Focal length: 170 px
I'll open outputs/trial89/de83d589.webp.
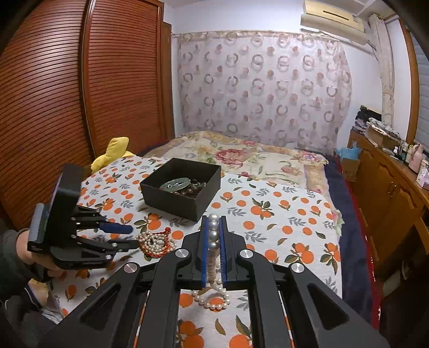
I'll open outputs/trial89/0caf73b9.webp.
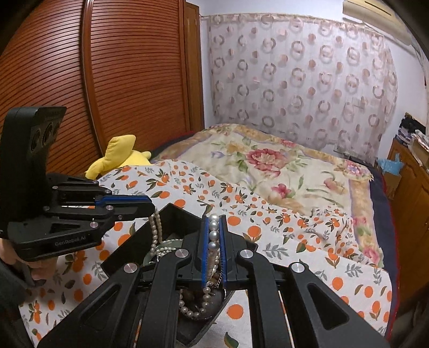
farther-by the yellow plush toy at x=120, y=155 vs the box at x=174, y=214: 32.7 centimetres
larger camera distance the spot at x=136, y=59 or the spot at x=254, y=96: The spot at x=254, y=96
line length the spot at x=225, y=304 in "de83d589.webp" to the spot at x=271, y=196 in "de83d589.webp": 25.5 centimetres
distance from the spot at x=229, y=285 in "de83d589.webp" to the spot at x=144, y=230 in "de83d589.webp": 25.3 centimetres
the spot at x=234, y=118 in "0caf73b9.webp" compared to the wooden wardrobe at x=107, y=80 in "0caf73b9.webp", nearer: The wooden wardrobe at x=107, y=80 in "0caf73b9.webp"
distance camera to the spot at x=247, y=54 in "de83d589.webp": 156.8 centimetres
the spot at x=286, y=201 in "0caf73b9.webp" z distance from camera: 66.1 centimetres
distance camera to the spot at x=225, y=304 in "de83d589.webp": 16.8 centimetres
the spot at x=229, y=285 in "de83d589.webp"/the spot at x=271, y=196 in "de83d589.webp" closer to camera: The spot at x=229, y=285 in "de83d589.webp"
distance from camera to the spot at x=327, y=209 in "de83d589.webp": 30.7 centimetres
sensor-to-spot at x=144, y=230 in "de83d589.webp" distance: 27.5 centimetres
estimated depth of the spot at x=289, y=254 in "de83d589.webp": 22.9 centimetres
